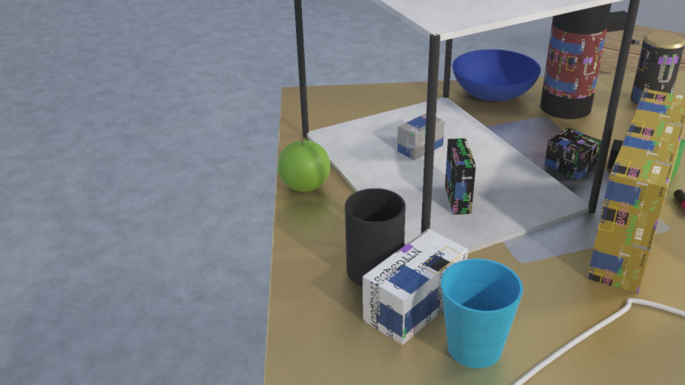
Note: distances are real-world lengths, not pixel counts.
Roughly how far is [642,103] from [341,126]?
0.49m

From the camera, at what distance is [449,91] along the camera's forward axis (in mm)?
1364

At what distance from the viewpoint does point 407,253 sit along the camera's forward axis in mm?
866

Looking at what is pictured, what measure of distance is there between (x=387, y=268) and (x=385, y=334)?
7.8cm

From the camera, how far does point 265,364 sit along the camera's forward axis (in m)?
0.82

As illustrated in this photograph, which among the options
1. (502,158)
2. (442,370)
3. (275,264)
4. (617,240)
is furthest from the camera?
(502,158)

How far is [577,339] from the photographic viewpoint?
32.81 inches

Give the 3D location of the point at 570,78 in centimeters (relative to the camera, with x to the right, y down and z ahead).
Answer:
(38.1, -19.1, 122.4)

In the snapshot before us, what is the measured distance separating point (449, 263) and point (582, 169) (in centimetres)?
36.6

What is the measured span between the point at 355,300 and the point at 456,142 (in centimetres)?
28.2

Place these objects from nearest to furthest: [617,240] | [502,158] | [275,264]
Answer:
[617,240] → [275,264] → [502,158]

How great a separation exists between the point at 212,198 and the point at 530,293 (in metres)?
1.88

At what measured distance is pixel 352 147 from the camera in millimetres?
1192

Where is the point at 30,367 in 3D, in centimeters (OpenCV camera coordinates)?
(-85.1, 47.8, 199.9)

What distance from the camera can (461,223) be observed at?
3.332ft

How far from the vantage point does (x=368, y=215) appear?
94.2 cm

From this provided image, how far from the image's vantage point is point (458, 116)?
126.8 centimetres

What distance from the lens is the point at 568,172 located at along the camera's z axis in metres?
1.12

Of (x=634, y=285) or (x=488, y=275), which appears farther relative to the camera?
(x=634, y=285)

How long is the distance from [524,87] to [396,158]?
288 millimetres

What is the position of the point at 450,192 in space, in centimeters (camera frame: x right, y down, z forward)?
(15.4, -0.1, 104.2)

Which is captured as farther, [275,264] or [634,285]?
[275,264]

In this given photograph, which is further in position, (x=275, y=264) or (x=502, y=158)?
(x=502, y=158)
